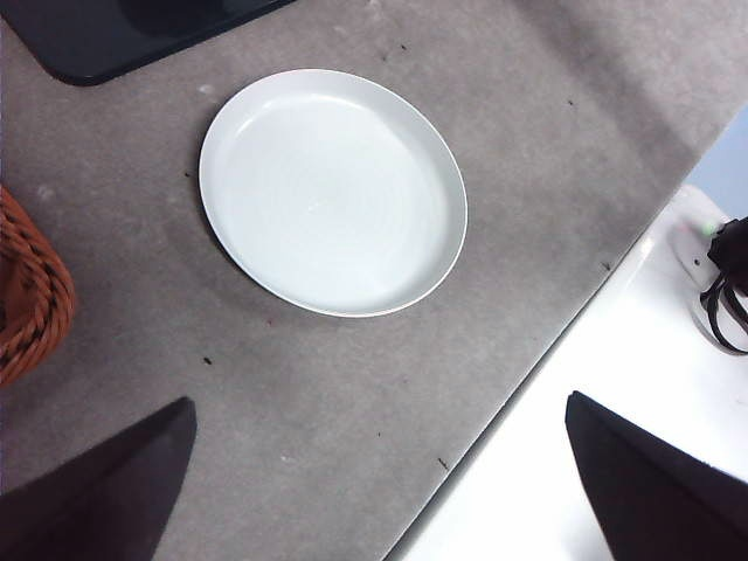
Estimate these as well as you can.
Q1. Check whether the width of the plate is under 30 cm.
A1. yep

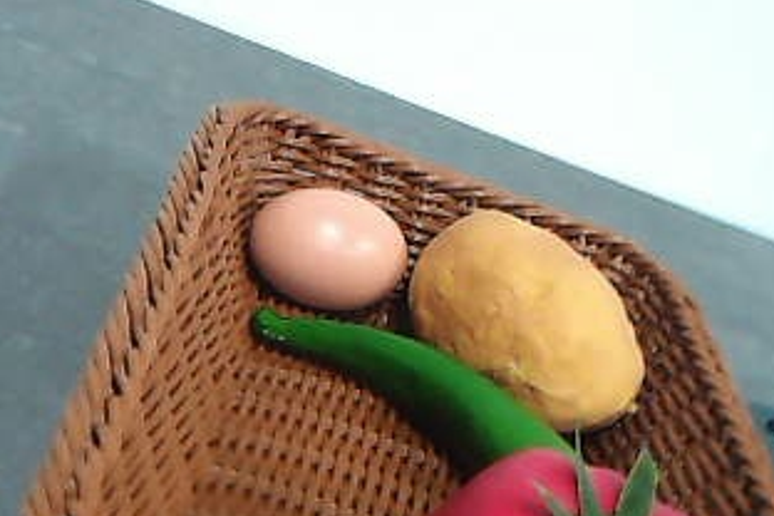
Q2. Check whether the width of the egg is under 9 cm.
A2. yep

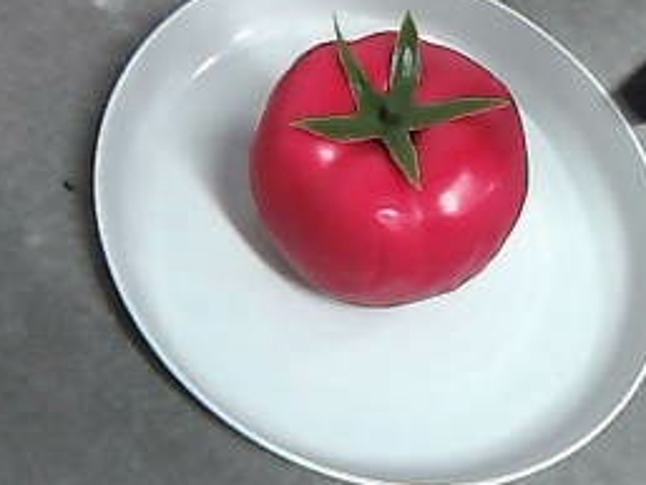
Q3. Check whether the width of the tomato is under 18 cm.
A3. yep

